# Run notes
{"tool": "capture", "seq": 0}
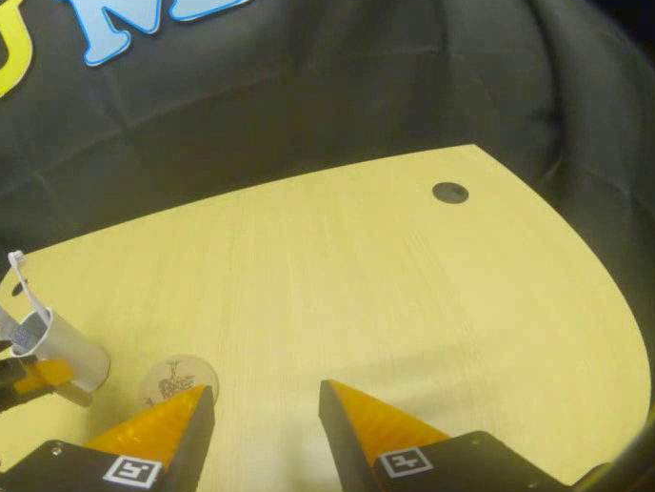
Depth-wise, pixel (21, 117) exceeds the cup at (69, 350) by 188 millimetres.
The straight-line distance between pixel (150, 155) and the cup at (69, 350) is 473 millimetres.
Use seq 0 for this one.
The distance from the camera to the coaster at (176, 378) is 264 millimetres.
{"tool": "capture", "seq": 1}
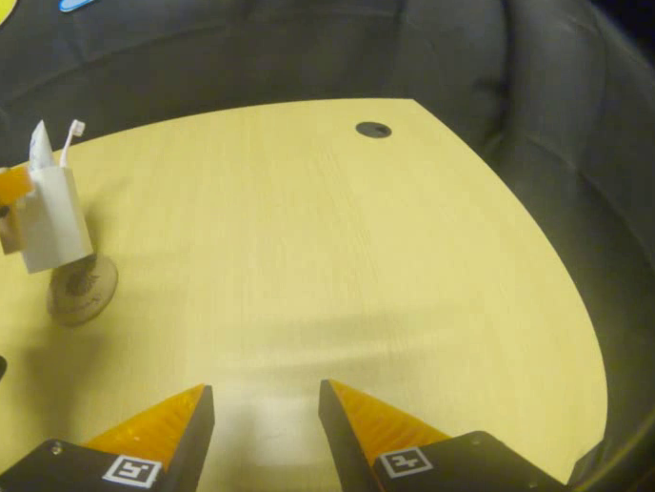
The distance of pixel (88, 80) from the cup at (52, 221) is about 516 millimetres.
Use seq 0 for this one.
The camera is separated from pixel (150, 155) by 543 millimetres.
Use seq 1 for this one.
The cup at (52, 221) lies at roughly 200 millimetres from the camera.
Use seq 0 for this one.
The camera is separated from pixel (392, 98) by 500 millimetres.
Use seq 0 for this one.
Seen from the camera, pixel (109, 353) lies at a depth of 293 millimetres.
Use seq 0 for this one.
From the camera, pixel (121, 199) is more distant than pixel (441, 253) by 251 millimetres.
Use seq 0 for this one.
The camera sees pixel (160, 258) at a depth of 437 millimetres.
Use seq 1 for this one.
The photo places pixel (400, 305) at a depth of 268 millimetres.
